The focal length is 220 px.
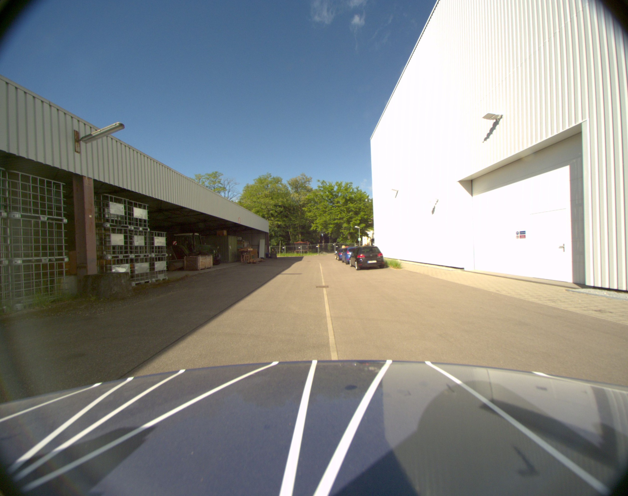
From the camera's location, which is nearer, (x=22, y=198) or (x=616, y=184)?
(x=616, y=184)

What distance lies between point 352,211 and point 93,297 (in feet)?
131

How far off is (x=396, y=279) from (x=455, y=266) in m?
3.51

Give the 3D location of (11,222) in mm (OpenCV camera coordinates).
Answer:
(-7359, -666, 5344)

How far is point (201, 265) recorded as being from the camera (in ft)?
50.7

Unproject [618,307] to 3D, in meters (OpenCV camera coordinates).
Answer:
(6.44, 1.22, 4.68)

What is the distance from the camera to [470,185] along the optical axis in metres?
10.6

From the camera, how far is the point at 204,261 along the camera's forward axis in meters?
15.7

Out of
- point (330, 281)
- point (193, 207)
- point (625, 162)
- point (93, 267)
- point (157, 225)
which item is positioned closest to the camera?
point (625, 162)

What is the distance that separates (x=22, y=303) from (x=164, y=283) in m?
4.82

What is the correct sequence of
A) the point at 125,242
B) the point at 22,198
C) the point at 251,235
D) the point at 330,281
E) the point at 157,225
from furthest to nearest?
the point at 251,235 → the point at 157,225 → the point at 330,281 → the point at 125,242 → the point at 22,198

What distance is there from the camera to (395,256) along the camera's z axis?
19.8 m

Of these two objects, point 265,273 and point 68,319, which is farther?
point 265,273

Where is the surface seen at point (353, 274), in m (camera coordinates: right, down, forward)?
(2.26, 1.41, 12.92)

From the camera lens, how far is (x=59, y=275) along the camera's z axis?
25.0 feet

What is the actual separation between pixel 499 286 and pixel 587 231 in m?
2.63

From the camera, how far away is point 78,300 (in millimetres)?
6774

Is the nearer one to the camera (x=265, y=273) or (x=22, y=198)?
(x=22, y=198)

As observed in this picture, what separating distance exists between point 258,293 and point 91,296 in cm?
488

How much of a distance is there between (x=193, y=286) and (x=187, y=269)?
632 centimetres

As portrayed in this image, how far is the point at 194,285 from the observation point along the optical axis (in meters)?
10.1

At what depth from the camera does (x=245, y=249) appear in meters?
26.0

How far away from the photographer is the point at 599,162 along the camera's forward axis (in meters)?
5.35
